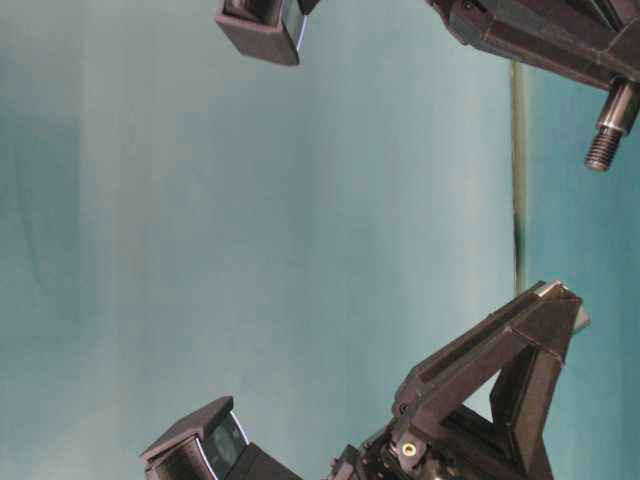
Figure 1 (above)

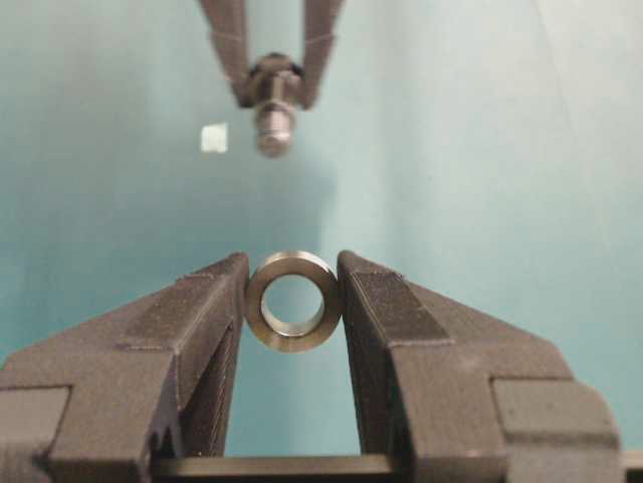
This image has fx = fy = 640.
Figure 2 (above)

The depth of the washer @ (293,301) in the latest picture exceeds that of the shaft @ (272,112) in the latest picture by 0.094 meters.
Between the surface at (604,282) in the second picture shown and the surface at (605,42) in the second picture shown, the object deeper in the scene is the surface at (605,42) in the second picture shown.
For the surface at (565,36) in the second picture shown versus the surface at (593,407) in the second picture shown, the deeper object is the surface at (565,36) in the second picture shown.
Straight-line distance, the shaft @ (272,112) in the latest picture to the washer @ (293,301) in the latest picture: 0.109 meters.
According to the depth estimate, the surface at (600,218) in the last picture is 0.275 meters from the camera.
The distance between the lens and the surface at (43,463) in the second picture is 0.063 meters.
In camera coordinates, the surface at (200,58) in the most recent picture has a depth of 0.298 meters.
